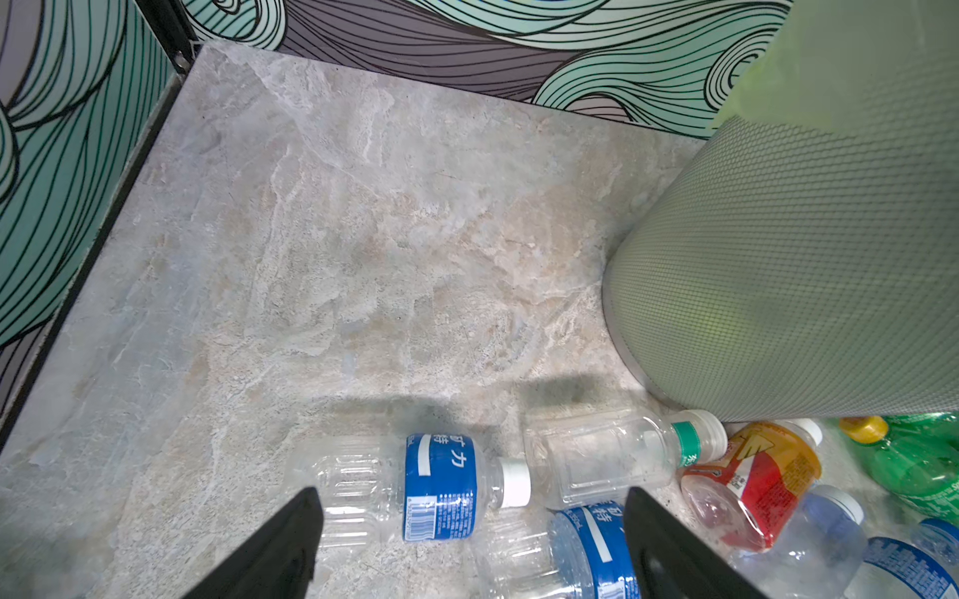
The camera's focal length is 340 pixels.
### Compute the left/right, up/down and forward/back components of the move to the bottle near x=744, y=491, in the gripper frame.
204 mm right, 143 mm down, 103 mm forward

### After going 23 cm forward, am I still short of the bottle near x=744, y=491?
No

